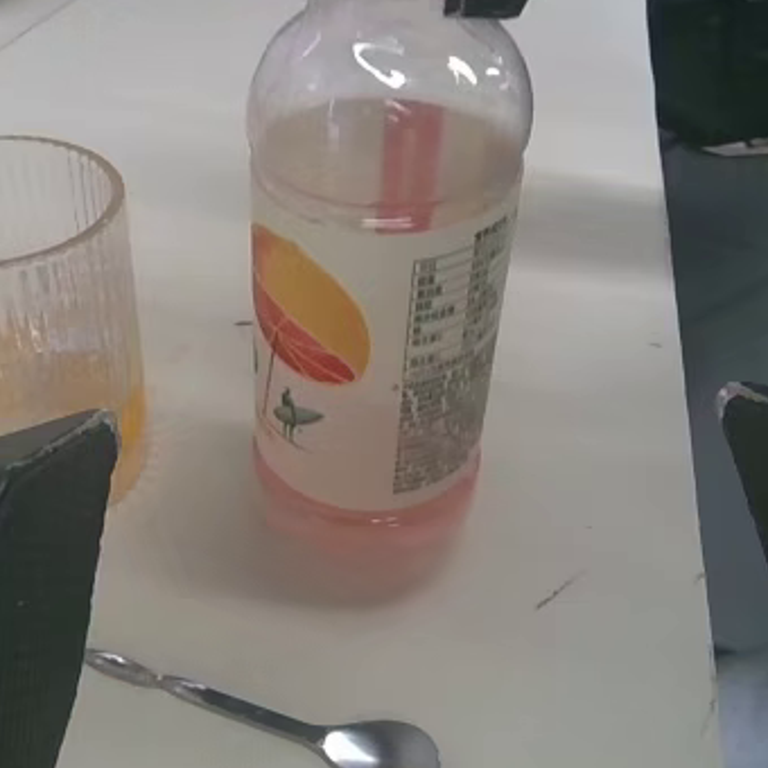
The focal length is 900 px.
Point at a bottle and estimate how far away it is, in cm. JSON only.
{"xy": [391, 109], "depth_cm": 17.5}
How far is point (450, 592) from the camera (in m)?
0.251
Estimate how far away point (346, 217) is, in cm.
18.3
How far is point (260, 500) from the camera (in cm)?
27.5
